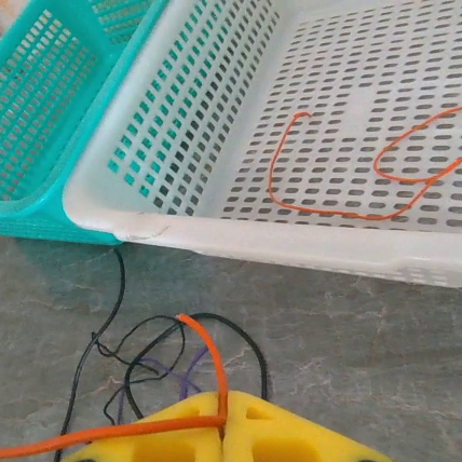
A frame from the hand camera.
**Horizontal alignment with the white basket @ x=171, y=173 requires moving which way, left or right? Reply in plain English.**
Left, as far as I can tell.

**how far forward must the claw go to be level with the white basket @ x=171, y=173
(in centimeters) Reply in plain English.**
The white basket @ x=171, y=173 is 23.7 centimeters ahead.

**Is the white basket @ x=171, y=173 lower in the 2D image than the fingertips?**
No.

